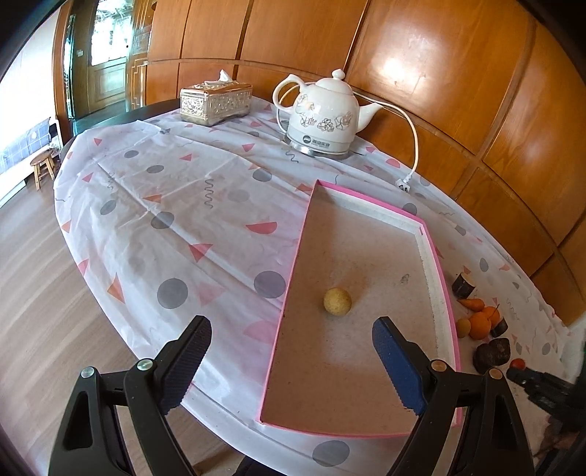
<question>the depth at pixel x=419, y=98?
1: 36.6 cm 2: 61.2 cm</question>
<answer>1</answer>
<question>I'd like to know how much farther the thin patterned tablecloth near x=190, y=204 is than pixel x=173, y=414 from where the camera is.
1: 12.5 cm 2: 4.4 cm 3: 7.4 cm</question>
<answer>1</answer>
<question>Pixel x=129, y=170 or pixel x=296, y=101: which one is nearer the camera?
1: pixel x=296, y=101 2: pixel x=129, y=170</question>
<answer>2</answer>
